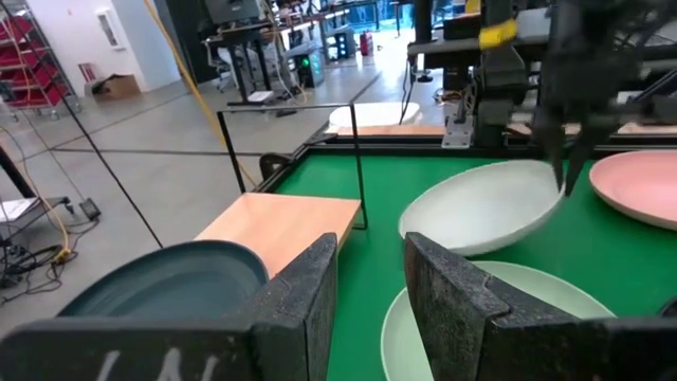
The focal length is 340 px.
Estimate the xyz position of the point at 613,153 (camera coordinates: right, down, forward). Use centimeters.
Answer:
(45.0, -6.6, 56.1)

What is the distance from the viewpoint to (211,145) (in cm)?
328.2

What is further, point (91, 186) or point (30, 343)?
point (91, 186)

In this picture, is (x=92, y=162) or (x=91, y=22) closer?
(x=92, y=162)

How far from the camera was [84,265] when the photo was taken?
1.947 metres

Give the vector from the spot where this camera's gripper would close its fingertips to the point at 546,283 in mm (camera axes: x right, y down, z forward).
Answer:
(192, 69, 226)

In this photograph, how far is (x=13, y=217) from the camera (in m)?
2.231

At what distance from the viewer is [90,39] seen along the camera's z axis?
17.105ft

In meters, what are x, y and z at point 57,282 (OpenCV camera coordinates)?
(-1.546, 0.479, 1.847)

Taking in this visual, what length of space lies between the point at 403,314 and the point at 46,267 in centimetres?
244.6

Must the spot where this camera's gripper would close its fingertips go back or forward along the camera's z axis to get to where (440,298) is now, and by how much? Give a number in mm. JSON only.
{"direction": "back", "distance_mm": 31}

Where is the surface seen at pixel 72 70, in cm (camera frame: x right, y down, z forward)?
(-432.9, -199.1, 545.8)

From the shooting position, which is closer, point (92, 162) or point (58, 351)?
point (58, 351)

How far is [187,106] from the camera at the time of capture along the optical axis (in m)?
4.660

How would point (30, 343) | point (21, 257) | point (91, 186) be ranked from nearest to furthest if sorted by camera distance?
point (30, 343)
point (21, 257)
point (91, 186)

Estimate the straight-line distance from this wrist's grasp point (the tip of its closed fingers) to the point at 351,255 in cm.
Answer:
35.0

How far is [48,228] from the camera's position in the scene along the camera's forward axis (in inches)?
94.34

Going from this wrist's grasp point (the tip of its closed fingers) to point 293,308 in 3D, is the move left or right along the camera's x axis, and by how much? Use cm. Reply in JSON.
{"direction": "left", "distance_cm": 1.9}

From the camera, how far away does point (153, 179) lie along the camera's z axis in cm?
281.6

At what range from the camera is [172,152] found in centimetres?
328.0

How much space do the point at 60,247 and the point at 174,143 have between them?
5.280 ft

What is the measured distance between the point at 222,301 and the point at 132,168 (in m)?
3.293

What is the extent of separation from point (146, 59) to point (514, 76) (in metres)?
6.221

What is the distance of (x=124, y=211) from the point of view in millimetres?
2441

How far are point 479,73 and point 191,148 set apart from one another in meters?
3.177

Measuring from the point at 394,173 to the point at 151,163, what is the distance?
3.096 meters

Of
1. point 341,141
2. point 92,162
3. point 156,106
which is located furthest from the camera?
point 156,106
